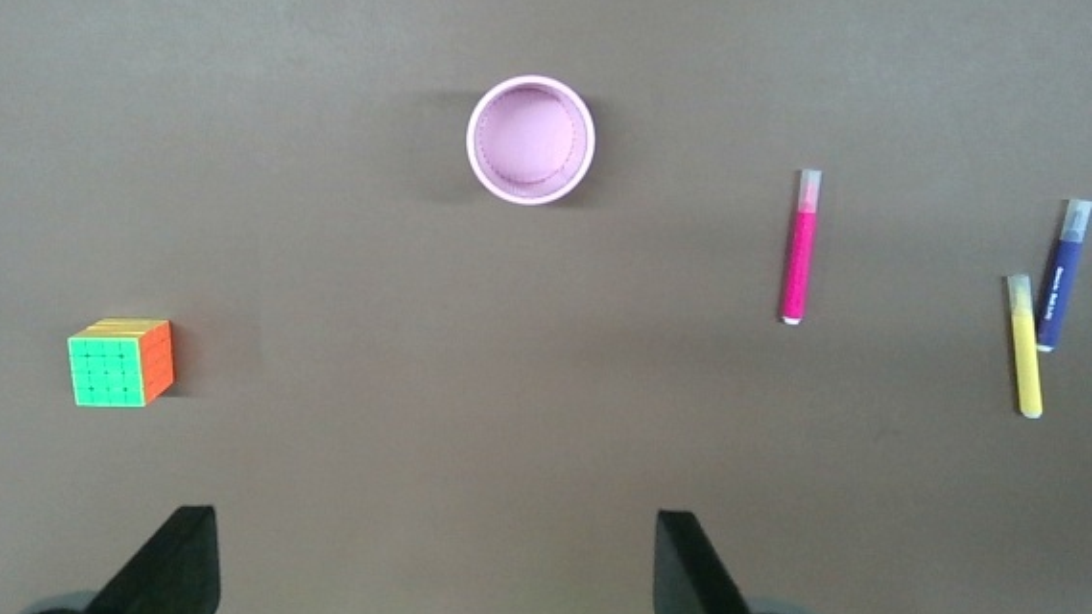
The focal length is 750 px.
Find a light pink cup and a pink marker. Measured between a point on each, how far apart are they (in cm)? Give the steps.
Light pink cup: at (530, 139), depth ≈ 61.1 cm
Pink marker: at (808, 190), depth ≈ 61.8 cm
Offset across the image ≈ 23.7 cm
Depth offset = 61.8 − 61.1 = 0.7 cm
Straight-line distance = √(offset across the image² + depth offset²) = √(23.7² + 0.7²) = 23.7 cm
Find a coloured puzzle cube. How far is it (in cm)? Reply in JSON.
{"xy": [121, 365], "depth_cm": 60.9}
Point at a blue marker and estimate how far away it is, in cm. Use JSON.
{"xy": [1056, 296], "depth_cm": 62.8}
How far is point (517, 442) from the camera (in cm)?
67.7
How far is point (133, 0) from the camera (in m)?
0.603
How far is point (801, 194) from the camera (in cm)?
62.0
